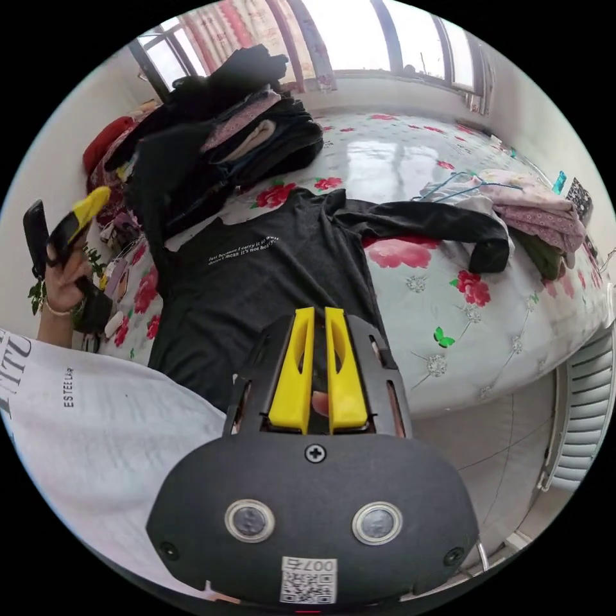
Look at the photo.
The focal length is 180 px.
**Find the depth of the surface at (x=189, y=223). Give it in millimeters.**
524 mm.

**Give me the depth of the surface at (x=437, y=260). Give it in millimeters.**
280 mm.

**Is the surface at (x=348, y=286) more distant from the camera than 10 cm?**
Yep.

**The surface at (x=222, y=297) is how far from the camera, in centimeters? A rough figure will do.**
35 cm.

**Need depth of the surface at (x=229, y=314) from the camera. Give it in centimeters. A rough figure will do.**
32 cm.

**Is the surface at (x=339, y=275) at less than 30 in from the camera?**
Yep.

